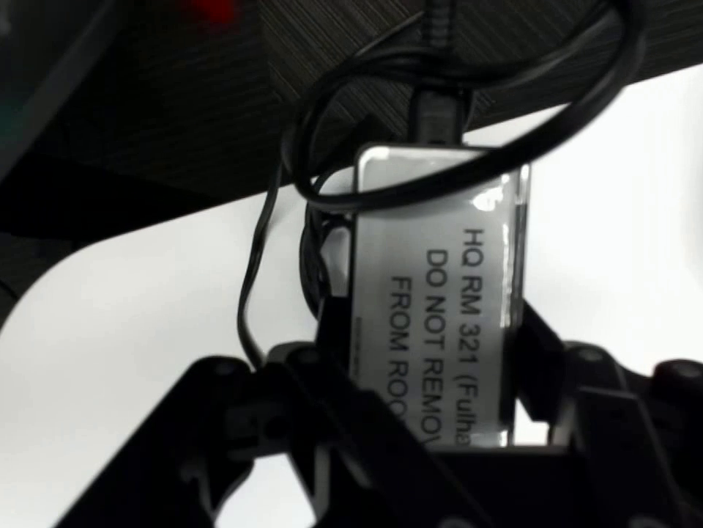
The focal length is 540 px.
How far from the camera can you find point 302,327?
30.2 centimetres

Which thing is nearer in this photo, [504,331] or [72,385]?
[504,331]

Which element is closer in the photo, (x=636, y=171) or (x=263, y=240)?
(x=636, y=171)

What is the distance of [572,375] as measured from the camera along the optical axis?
12.0cm

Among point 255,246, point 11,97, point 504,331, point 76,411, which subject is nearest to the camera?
point 504,331

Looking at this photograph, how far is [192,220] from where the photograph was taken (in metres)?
0.316

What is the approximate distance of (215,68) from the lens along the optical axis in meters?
1.307

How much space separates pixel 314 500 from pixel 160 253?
0.245 m

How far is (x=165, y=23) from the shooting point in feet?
4.396

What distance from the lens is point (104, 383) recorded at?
0.335 m

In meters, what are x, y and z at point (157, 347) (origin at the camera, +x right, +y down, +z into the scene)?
(-0.120, 0.051, 0.325)

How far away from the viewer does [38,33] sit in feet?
0.778

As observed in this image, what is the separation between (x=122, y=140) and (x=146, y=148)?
0.075 m

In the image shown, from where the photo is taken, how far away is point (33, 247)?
1.452 metres

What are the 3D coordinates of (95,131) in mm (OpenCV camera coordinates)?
(-673, -347, 1374)

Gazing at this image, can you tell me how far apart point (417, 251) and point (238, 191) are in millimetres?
1203

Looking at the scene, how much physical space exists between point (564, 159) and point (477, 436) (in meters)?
0.172

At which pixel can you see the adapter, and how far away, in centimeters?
(417, 256), 14.5 centimeters
